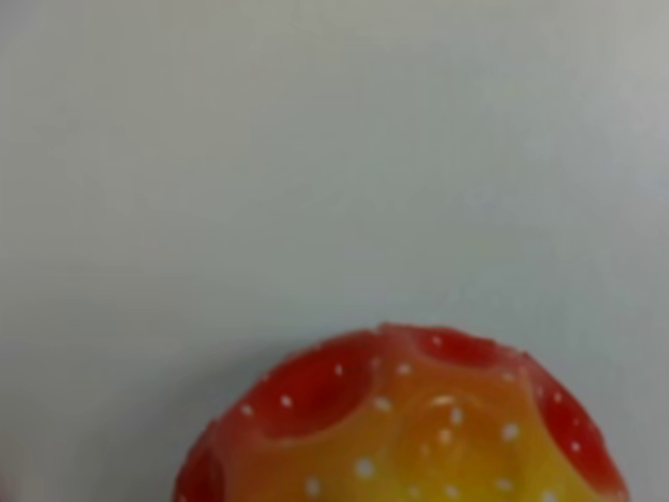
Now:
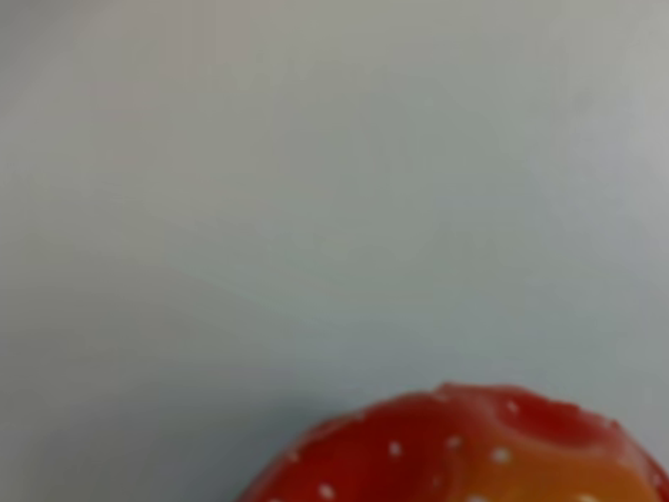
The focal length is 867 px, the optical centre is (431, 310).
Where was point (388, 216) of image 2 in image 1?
[363, 131]
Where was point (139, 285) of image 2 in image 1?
[137, 208]
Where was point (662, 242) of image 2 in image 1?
[625, 141]
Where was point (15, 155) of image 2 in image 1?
[14, 92]
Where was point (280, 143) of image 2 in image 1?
[258, 67]
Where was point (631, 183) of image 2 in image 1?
[592, 86]
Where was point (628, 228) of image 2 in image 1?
[591, 129]
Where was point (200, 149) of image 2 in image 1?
[184, 77]
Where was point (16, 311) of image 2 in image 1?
[26, 237]
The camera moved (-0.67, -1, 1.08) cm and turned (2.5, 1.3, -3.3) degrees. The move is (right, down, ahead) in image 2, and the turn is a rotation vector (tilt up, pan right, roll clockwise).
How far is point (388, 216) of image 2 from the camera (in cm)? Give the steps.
Same point in image 1: (363, 131)
Lens distortion: small
Without the rotation = (363, 131) rotated by (-2.5, -1.3, 3.3) degrees = (353, 166)
Shift in y = 166 − 216 = -50 px
Pixels from centre = 166 − 310 = -144 px
Depth = (focal length × move down − pixels from centre × move ahead) ÷ shift = (867 × (-1) − (-144) × 1.08) ÷ (-50) = (-867 − (-155.52)) ÷ (-50) = -711.48 ÷ (-50) = 14.2 cm
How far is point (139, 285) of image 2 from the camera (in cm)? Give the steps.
Same point in image 1: (137, 208)
Lens distortion: small
Without the rotation = (137, 208) rotated by (-2.5, -1.3, 3.3) degrees = (122, 228)
Shift in y = 228 − 285 = -57 px
Pixels from centre = 228 − 310 = -82 px
Depth = (focal length × move down − pixels from centre × move ahead) ÷ shift = (867 × (-1) − (-82) × 1.08) ÷ (-57) = (-867 − (-88.56)) ÷ (-57) = -778.44 ÷ (-57) = 13.7 cm
